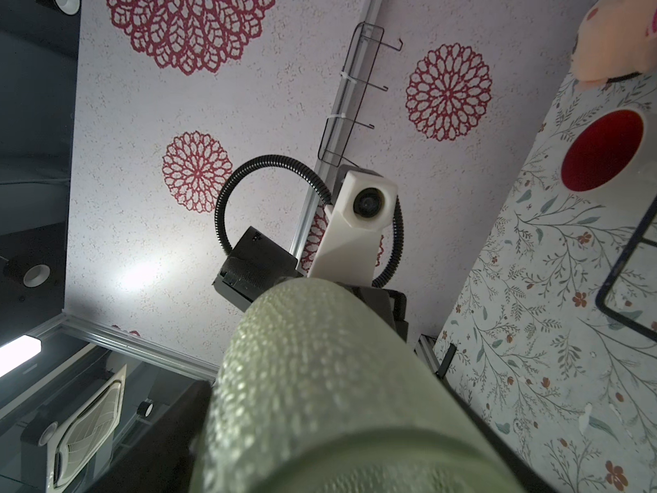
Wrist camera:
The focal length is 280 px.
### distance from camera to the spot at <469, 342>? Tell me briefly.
Roughly 51.6 centimeters from the viewpoint.

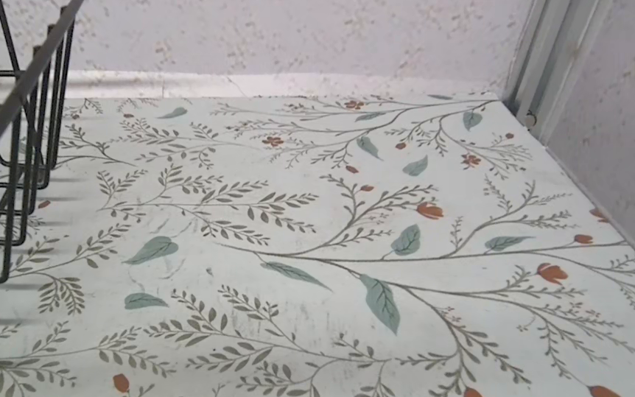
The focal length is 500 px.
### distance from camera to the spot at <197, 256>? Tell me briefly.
Roughly 27.3 centimeters from the viewpoint.

